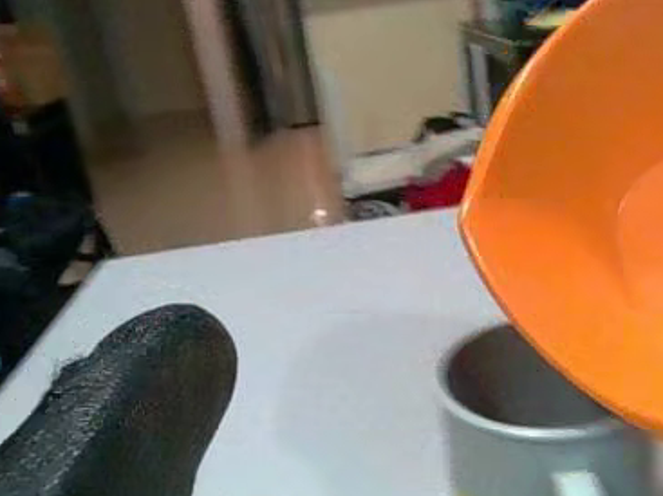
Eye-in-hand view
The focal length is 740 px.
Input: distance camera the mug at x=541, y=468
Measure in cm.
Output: about 24.0 cm
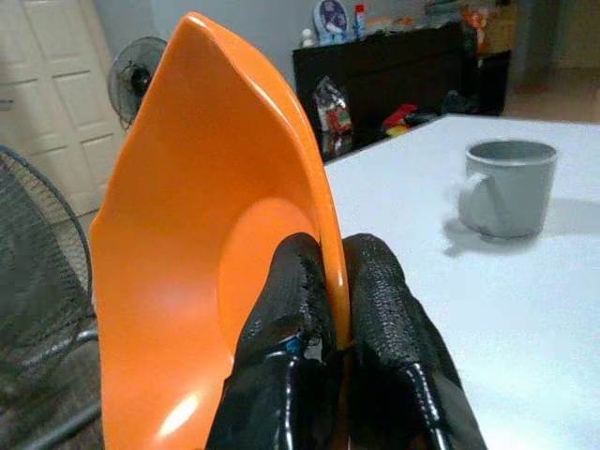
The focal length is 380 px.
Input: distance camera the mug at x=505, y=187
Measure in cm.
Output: about 35.7 cm
